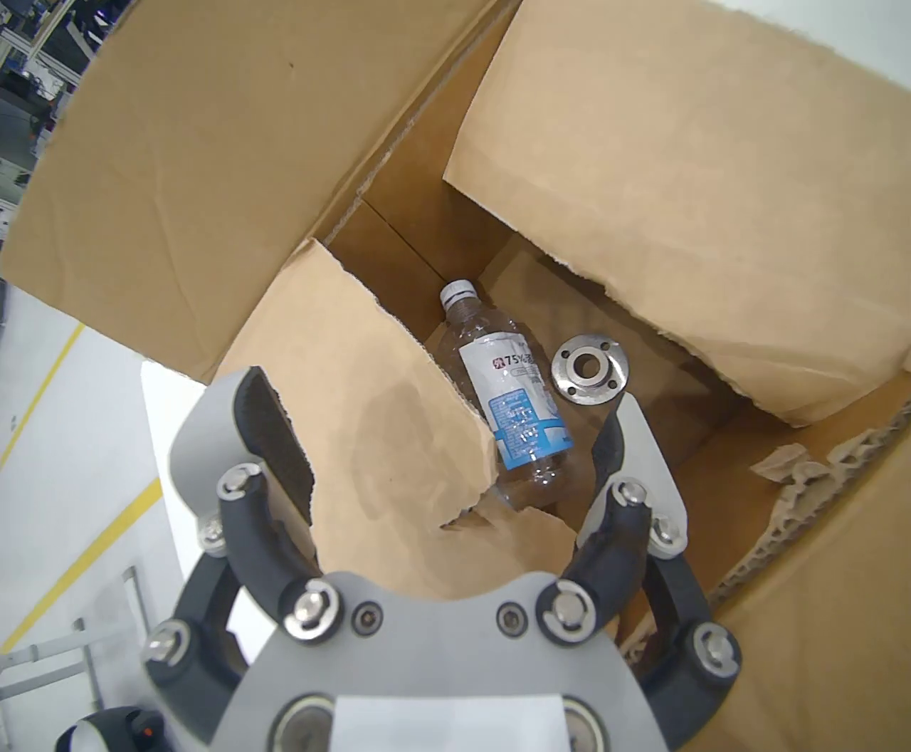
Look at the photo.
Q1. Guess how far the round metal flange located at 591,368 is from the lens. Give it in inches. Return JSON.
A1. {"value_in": 10.8}

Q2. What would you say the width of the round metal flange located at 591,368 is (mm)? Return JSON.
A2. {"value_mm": 57}

